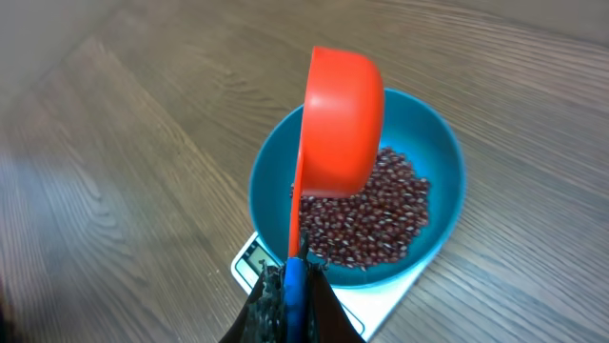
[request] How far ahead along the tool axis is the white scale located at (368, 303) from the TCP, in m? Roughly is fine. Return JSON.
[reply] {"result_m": 0.13}
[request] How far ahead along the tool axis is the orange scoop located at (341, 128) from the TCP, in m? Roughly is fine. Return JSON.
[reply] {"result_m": 0.05}
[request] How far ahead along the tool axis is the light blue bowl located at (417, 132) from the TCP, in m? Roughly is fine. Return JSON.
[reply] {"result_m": 0.19}
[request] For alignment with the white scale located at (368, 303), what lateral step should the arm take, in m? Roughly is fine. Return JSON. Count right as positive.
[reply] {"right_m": 0.06}
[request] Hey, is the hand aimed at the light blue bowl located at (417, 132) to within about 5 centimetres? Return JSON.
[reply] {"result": false}
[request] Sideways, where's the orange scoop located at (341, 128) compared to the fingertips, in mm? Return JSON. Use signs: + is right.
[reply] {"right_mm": 16}
